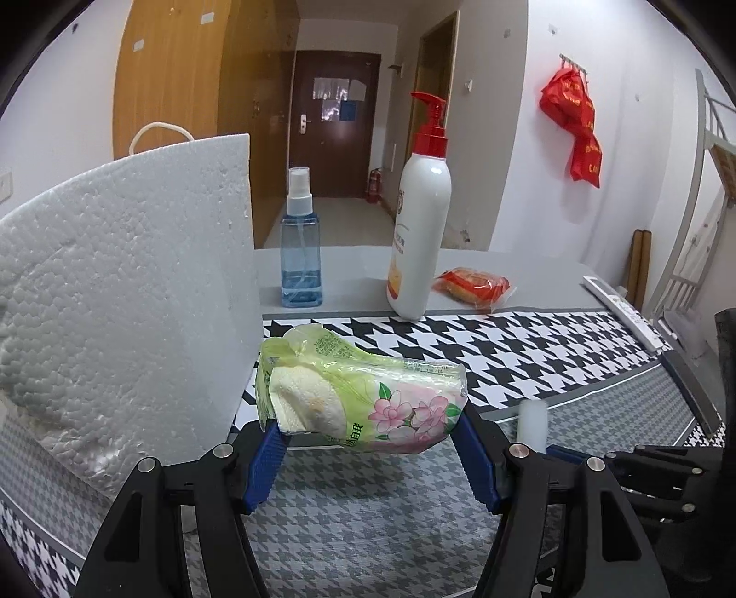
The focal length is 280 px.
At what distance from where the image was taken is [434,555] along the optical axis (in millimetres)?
107

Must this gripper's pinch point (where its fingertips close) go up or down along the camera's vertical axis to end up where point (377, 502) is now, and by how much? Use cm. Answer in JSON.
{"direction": "down", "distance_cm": 6.6}

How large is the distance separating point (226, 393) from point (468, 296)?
0.249m

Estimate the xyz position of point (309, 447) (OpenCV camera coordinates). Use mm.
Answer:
(-37, 78, 157)

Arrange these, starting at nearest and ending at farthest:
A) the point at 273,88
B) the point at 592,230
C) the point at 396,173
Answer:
the point at 592,230, the point at 273,88, the point at 396,173

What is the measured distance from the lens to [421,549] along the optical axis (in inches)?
4.35

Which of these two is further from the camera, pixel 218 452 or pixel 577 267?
pixel 577 267

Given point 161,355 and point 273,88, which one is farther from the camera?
point 273,88

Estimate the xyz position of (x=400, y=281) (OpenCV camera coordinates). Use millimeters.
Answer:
(26, -34, 247)

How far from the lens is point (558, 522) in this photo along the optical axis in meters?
0.114

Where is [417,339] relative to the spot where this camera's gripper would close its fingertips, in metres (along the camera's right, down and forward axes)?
(0.042, -0.018, 0.116)

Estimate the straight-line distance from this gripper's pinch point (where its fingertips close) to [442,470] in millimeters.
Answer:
74

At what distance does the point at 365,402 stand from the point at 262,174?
2.242 meters

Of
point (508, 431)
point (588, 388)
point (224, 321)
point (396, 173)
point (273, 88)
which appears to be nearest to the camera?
point (224, 321)

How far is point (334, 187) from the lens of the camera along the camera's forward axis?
11.180 feet

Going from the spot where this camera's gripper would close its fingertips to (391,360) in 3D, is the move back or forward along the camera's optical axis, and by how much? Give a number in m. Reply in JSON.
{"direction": "back", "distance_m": 0.022}

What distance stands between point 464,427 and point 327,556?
3.90 inches

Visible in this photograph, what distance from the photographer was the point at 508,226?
1.216 meters

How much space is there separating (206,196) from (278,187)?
2.940 metres

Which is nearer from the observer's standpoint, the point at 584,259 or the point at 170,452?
the point at 170,452

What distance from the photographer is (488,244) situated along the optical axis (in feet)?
4.210

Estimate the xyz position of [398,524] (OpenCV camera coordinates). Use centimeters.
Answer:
(1.5, 11.0, 12.3)

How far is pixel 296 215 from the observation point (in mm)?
223

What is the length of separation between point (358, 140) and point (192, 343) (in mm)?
3732

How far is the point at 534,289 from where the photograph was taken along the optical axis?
0.350 metres

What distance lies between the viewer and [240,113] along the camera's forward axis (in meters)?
1.081

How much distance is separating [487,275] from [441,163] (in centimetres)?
15.1
